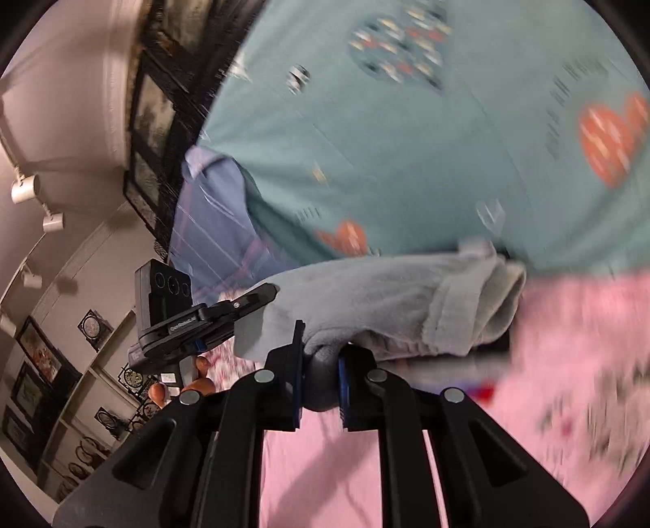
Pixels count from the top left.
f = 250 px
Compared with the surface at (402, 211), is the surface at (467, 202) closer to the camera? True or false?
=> true
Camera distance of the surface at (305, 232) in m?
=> I'd say 0.660 metres.
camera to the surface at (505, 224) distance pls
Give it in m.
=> About 0.321 metres from the camera.
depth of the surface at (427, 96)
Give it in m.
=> Somewhere near 0.259 metres.
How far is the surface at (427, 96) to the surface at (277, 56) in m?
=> Around 0.251 metres.
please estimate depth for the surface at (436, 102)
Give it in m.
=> The depth is 0.259 metres.
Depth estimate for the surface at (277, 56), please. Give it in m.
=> Close to 0.303 metres.
